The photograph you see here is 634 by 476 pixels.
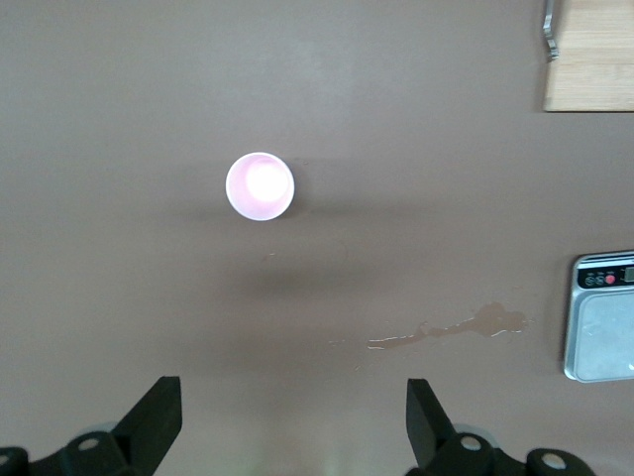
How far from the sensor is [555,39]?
18.53 inches

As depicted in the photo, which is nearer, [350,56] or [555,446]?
[350,56]

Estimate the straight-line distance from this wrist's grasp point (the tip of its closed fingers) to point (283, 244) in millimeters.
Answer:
382

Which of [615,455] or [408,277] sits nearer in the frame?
[408,277]

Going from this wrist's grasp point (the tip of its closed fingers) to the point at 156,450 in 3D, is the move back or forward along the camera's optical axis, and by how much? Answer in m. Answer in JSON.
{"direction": "back", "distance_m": 0.035}

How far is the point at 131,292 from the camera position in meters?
0.551

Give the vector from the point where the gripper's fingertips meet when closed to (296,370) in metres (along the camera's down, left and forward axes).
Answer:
(0.136, 0.026, 0.430)

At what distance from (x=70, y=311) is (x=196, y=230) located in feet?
0.748

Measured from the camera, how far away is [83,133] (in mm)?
489

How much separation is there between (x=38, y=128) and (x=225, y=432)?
0.518 m

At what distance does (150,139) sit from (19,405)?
0.472m

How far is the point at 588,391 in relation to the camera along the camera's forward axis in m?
0.624

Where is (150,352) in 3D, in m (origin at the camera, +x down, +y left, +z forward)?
(0.167, 0.257, 0.578)

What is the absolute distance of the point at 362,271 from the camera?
554 millimetres

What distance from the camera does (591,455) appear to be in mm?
660

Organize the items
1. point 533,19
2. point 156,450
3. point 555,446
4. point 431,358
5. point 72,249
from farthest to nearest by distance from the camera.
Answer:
point 555,446, point 431,358, point 72,249, point 533,19, point 156,450

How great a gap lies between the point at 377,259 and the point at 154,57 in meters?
0.390

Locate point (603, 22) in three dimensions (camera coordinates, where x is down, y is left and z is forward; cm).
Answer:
(-26.6, -34.3, 46.3)

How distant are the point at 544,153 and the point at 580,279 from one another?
18.9cm

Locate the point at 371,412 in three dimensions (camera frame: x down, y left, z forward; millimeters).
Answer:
(275, -84, 620)

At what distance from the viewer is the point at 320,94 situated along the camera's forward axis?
1.594 feet

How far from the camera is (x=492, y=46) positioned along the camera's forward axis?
476 millimetres

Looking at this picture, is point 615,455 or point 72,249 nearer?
point 72,249

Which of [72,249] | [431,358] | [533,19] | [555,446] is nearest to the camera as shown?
[533,19]

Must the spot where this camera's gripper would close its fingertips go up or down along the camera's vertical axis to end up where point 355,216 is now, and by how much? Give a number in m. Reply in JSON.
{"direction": "up", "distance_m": 0.098}

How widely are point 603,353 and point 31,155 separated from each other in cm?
84.7

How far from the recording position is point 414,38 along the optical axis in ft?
1.544
